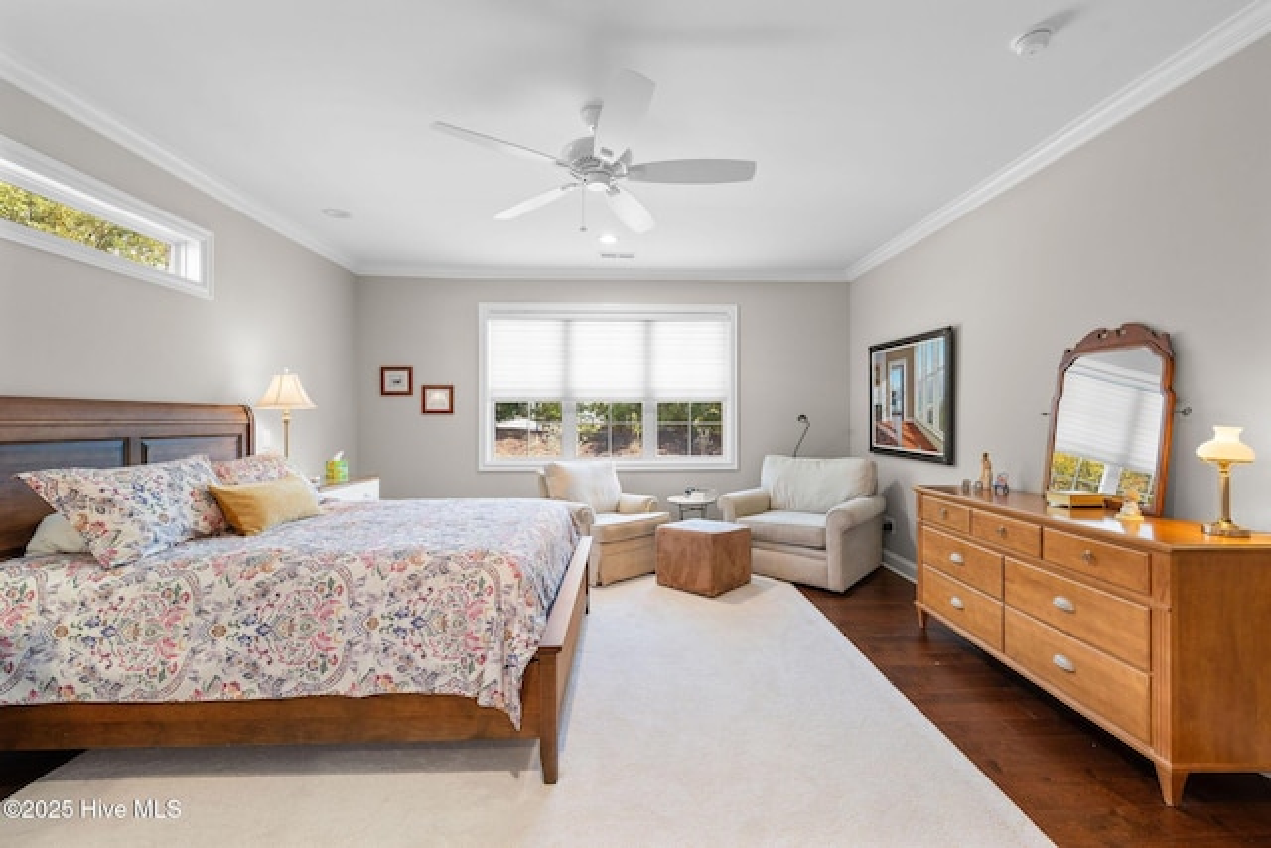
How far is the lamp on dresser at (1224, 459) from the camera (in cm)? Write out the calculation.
Opposite edges: (1224, 425), (1224, 536)
True span ~ 38.2 cm
Span in the image = 536 - 425 = 111 px
Focal length ~ 600 px
Distance from the camera = focal length * true span / span in the image = 600 * 38.2 / 111 = 206.5 cm
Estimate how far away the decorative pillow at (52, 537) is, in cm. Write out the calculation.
Opposite edges: (25, 550), (87, 550)
True span ~ 24.5 cm
Span in the image = 87 - 25 = 62 px
Distance from the camera = focal length * true span / span in the image = 600 * 24.5 / 62 = 237.1 cm
